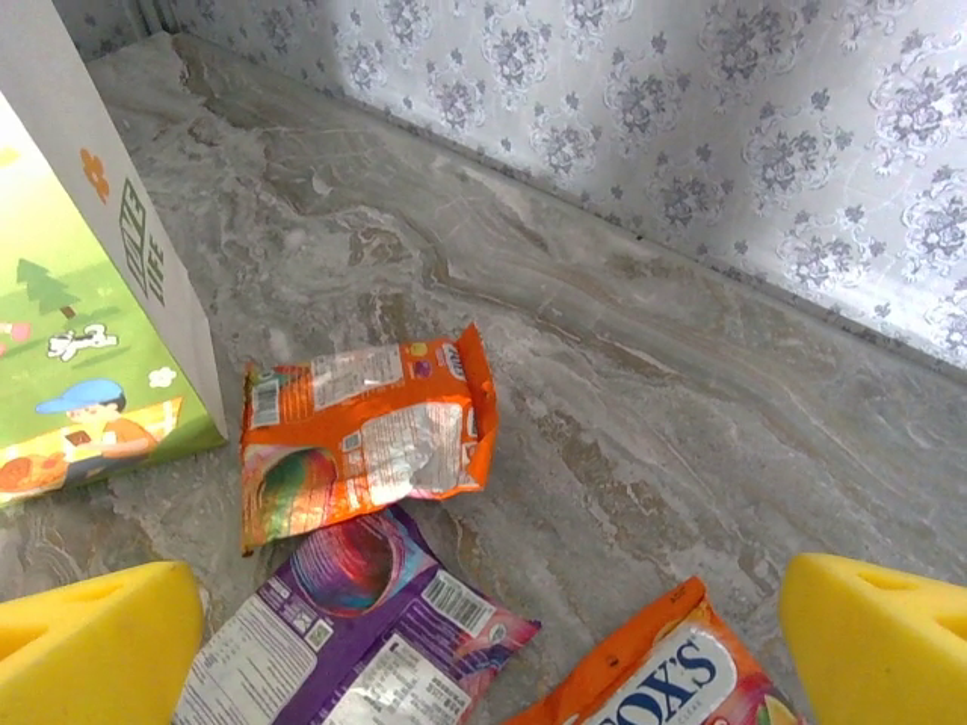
After a vertical flip of this frame, where would the orange-yellow packet at pixel (680,674) appear: right or left? Answer in JSON. -> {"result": "right"}
Rotating the picture 90 degrees counterclockwise, which would sit farther right, the orange packet at pixel (364,438) or the purple packet at pixel (346,627)? Answer in JSON. -> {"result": "the purple packet"}
Seen from the reverse side of a transparent slide of this photo, which side of the orange-yellow packet at pixel (680,674) is the purple packet at pixel (346,627) on: left or right? Answer in JSON. -> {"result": "right"}
